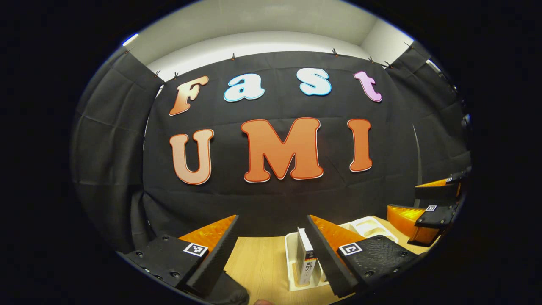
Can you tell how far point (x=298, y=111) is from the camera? 24 in
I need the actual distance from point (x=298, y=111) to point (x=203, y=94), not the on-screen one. 22 in
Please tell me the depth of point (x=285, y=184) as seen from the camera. 24 in
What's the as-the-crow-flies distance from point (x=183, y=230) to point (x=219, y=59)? 57 in
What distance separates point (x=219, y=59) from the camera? 28 in
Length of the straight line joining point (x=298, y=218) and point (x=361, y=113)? 29 in
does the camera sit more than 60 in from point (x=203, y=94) nope
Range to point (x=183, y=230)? 26 in
